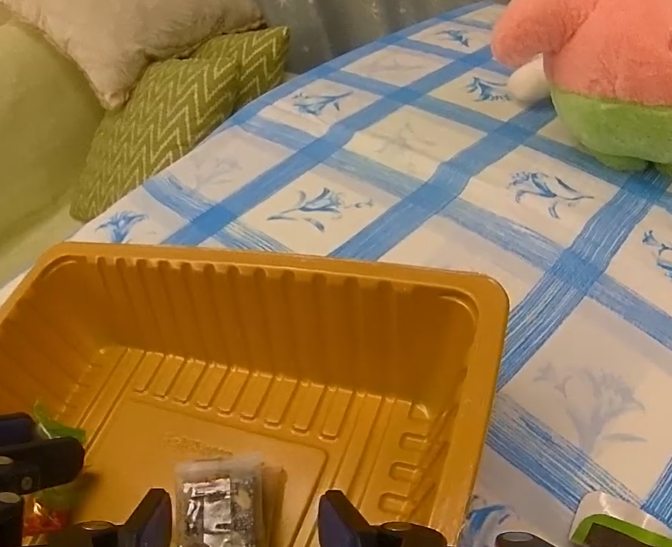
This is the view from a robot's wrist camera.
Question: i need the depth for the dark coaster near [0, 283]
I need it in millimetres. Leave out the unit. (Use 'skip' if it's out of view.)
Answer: skip

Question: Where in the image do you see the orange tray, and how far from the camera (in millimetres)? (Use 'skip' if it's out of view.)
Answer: [487, 334], 206 millimeters

